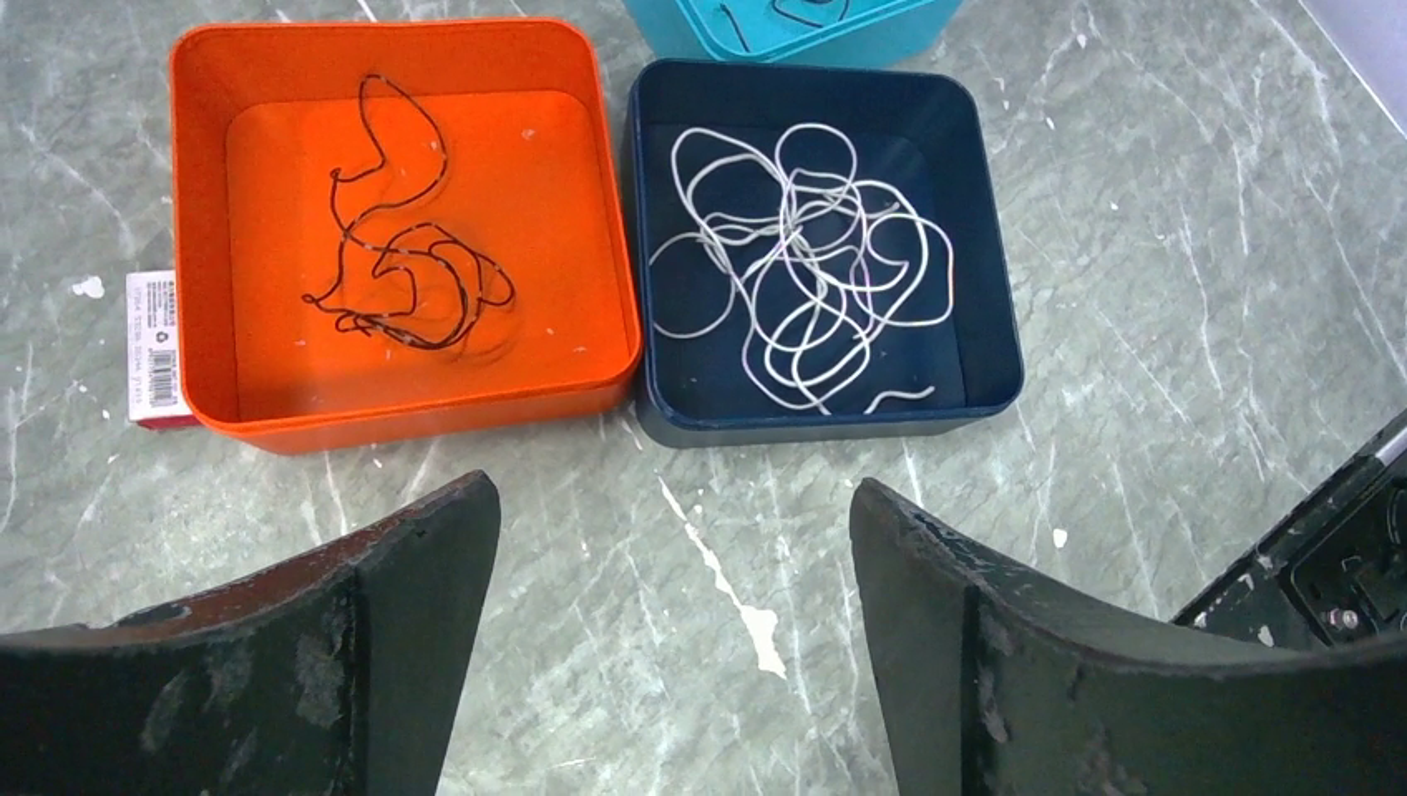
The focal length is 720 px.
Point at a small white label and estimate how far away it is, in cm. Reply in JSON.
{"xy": [153, 349], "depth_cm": 31.4}
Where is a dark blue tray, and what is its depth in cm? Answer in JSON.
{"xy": [906, 115], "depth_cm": 39.6}
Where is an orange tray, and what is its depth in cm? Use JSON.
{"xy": [301, 388], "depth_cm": 33.5}
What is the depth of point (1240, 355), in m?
0.444
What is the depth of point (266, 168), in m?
0.354
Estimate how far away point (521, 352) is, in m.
0.358
